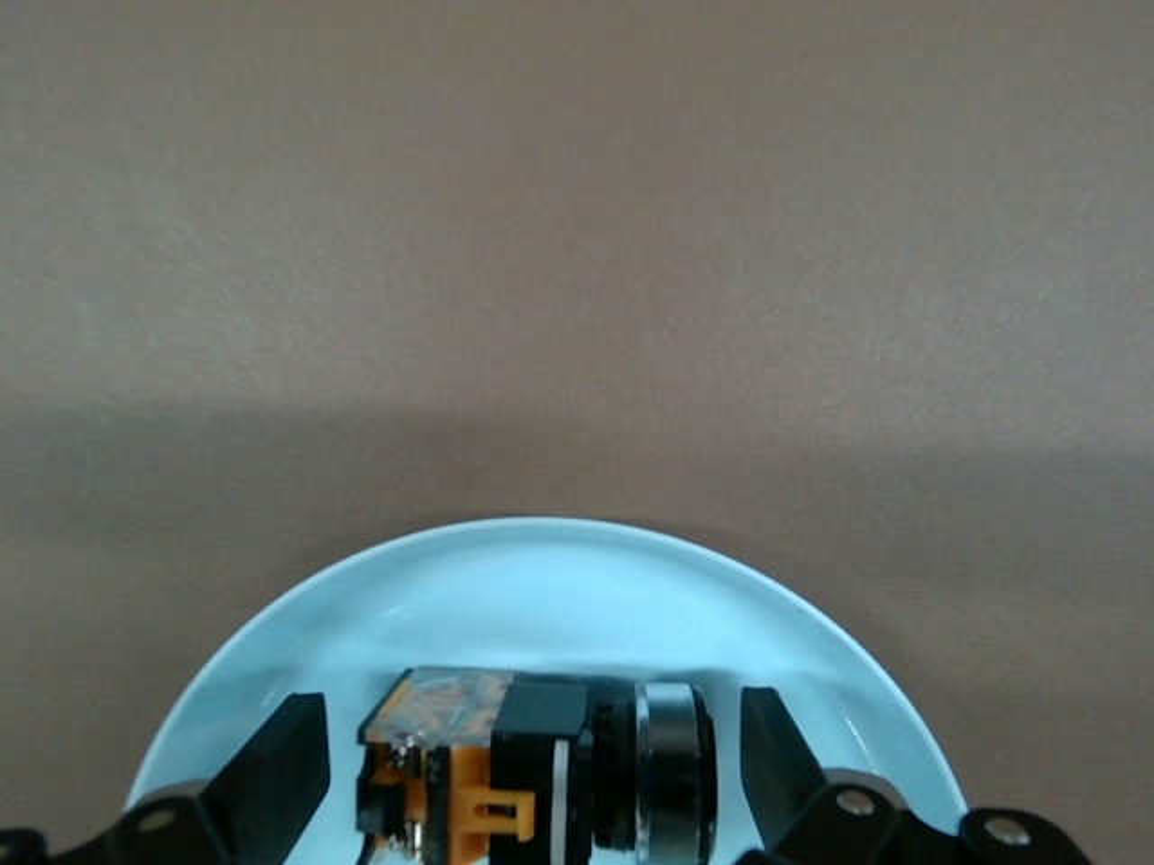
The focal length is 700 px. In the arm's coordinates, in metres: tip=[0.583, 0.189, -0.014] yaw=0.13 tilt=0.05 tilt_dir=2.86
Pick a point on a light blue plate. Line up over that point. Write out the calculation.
Light blue plate: pixel (541, 577)
Going straight down, the gripper lands at: (538, 704)
Offset right in the image ≈ 0.002 m
Offset up in the image ≈ 0.033 m
Image right, in the arm's axes = (cos(yaw), sin(yaw)) = (cos(0.13), sin(0.13)) = (0.992, 0.130)
Image up, in the arm's axes = (-sin(yaw), cos(yaw)) = (-0.130, 0.992)
Move = offset right · image right + offset up · image up = 0.002 · (0.992, 0.130) + 0.033 · (-0.130, 0.992) = (-0.002, 0.033) m
Goal = tip + move = (0.583, 0.189) + (-0.002, 0.033) = (0.581, 0.222) m
Length of the move = √((-0.002)² + 0.033²) = 0.033 m
Lined up already (within 0.02 m)? 0.033 ≥ 0.02, so no
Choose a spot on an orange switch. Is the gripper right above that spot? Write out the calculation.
Orange switch: pixel (541, 768)
Going straight down, the gripper lands at: (538, 704)
Offset right in the image ≈ 0.005 m
Offset up in the image ≈ 0.006 m (measured in the arm's xy plane; from this camera angle, the point appears below the landing spot)
Image right, in the arm's axes = (cos(yaw), sin(yaw)) = (cos(0.13), sin(0.13)) = (0.992, 0.130)
Image up, in the arm's axes = (-sin(yaw), cos(yaw)) = (-0.130, 0.992)
Move = offset right · image right + offset up · image up = 0.005 · (0.992, 0.130) + 0.006 · (-0.130, 0.992) = (0.004, 0.007) m
Goal = tip + move = (0.583, 0.189) + (0.004, 0.007) = (0.587, 0.196) m
Length of the move = √(0.004² + 0.007²) = 0.008 m
Lined up (within 0.02 m)? 0.008 < 0.02, so yes
